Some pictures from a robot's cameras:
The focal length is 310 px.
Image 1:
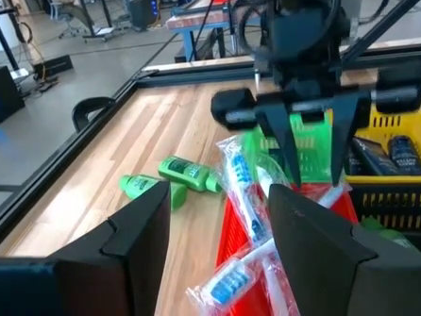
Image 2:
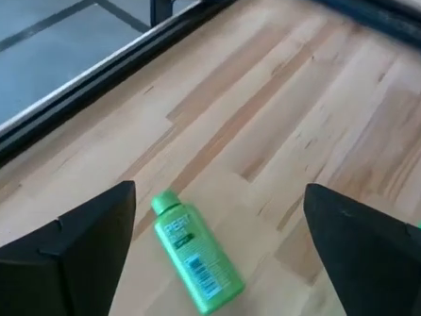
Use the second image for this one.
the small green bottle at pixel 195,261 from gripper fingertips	13.7 centimetres
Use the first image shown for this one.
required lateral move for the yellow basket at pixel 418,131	right
